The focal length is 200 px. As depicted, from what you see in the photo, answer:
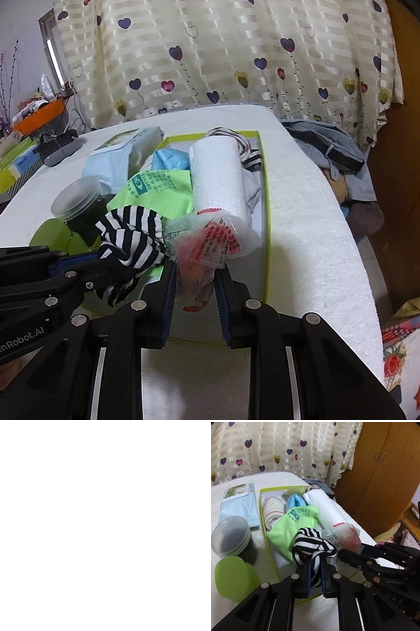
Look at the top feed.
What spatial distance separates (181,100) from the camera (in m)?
0.687

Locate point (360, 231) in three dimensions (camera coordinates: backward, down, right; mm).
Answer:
(-542, 67, 523)

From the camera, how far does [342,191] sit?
517 millimetres

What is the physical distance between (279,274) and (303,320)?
90 millimetres

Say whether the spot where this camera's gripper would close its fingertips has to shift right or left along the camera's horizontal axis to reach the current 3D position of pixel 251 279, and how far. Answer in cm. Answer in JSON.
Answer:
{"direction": "right", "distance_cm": 4.4}

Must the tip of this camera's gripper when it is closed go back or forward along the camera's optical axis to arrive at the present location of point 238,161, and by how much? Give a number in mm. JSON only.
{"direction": "forward", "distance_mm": 33}

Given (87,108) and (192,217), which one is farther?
(87,108)

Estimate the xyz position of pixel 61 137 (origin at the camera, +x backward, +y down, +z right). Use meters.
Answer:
(-0.463, -0.236, -0.456)

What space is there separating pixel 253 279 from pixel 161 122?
46.9 centimetres

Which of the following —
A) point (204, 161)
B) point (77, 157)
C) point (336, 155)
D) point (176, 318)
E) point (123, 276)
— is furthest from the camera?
point (336, 155)

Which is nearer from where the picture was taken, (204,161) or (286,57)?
(204,161)

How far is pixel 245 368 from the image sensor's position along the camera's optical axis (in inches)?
4.05

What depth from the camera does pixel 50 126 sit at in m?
0.641

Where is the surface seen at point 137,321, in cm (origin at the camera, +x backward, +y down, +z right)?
(-6.6, 4.4, -2.8)

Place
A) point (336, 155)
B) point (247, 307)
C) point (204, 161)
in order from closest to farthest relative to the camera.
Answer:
1. point (247, 307)
2. point (204, 161)
3. point (336, 155)

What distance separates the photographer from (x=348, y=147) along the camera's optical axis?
1.729 ft

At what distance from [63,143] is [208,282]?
61.7 cm

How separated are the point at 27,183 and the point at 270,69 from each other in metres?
0.910

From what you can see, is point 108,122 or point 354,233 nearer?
point 354,233

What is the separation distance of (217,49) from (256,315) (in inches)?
30.03

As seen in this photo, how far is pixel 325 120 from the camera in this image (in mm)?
683

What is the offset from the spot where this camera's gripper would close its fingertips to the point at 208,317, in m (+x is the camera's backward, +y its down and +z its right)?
(-0.007, 0.040, 0.010)

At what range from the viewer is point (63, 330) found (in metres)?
0.050

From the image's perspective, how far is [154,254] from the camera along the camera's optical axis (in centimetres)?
12.5

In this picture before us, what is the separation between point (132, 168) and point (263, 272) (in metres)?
0.194

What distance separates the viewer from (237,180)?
147 millimetres

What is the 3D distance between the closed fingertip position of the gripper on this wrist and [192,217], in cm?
3.7
